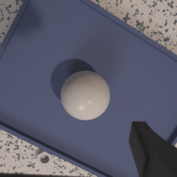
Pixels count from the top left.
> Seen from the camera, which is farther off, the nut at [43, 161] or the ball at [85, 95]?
Looks like the nut.
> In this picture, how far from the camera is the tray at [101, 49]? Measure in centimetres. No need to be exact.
The camera is 30 cm from the tray at [101, 49].
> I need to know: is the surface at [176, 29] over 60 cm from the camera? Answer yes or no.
no
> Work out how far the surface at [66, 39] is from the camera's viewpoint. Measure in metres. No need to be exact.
Approximately 0.29 m.
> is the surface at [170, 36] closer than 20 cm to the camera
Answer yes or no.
no
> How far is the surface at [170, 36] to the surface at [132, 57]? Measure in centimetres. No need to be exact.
That's roughly 6 cm.
